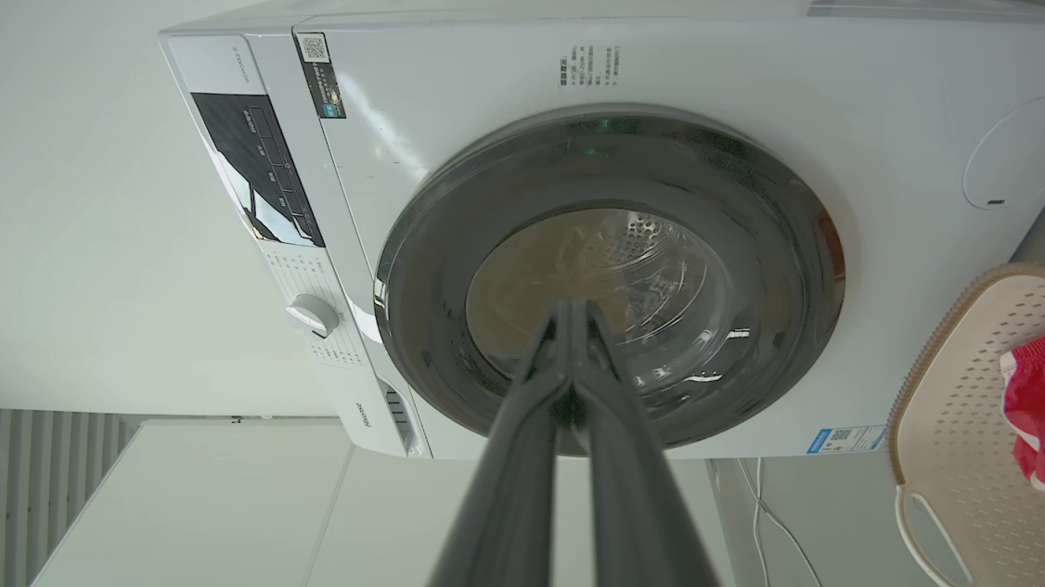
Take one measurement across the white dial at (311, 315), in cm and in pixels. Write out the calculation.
Real size ≈ 5.3 cm
Edge pixels: (294, 298), (329, 333)
Apparent size = √((329 - 294)² + (333 - 298)²) = 49 px
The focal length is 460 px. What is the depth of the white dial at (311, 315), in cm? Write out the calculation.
Distance from the camera = focal length · real size / apparent size = 460 · 5.3 / 49 = 49.8 cm
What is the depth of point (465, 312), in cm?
51.8
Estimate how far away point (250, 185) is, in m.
0.433
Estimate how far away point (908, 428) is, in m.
0.510
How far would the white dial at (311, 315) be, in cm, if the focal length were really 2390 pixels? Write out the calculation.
Distance from the camera = focal length · real size / apparent size = 2390 · 5.3 / 49 = 258.5 cm
